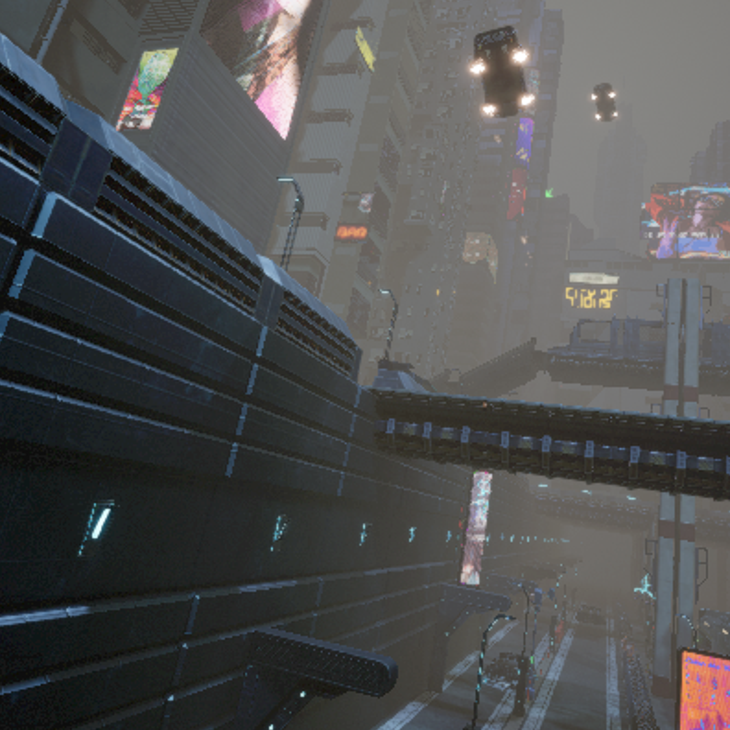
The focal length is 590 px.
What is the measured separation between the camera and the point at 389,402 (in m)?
20.8

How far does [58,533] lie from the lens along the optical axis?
1020cm

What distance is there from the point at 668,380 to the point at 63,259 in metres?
39.0

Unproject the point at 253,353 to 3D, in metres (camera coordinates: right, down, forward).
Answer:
(-2.52, -0.33, 14.15)

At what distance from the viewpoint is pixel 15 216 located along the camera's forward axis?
343 inches

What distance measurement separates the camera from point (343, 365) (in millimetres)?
19757

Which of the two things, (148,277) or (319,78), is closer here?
(148,277)

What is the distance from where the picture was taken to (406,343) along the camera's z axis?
2841 inches

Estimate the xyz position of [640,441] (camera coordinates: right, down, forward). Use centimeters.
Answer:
(853, 234, 1749)

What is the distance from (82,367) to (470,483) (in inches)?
1076

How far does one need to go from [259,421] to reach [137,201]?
5.69 m

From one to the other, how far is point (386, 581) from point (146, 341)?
15961mm

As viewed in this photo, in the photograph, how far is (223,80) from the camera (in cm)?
2907

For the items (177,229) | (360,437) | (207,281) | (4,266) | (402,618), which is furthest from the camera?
(402,618)

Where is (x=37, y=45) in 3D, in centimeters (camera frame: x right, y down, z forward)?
(-1259, -1254, 2384)

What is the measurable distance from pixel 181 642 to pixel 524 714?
21.7 meters

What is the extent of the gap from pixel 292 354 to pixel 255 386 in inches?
67.1

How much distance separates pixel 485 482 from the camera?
39.8 metres

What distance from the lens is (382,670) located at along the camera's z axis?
45.5 ft

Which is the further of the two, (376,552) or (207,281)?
(376,552)

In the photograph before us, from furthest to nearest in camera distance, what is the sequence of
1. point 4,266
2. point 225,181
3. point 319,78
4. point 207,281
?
point 319,78 → point 225,181 → point 207,281 → point 4,266

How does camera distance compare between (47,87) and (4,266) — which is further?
(47,87)

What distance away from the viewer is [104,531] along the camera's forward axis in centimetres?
1095
